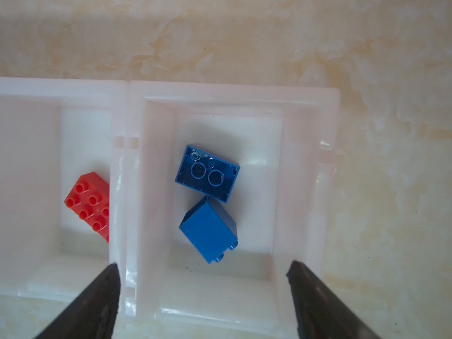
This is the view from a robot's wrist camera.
Q: Suppose the picture is reflected across a vertical line. Would the blue lego @ (208, 173) then sit to the left or right of the red lego @ (87, 200)?
A: left
Q: Would the red lego @ (87, 200) have to shift left in the image to move horizontally toward the blue lego @ (208, 173)?
A: no
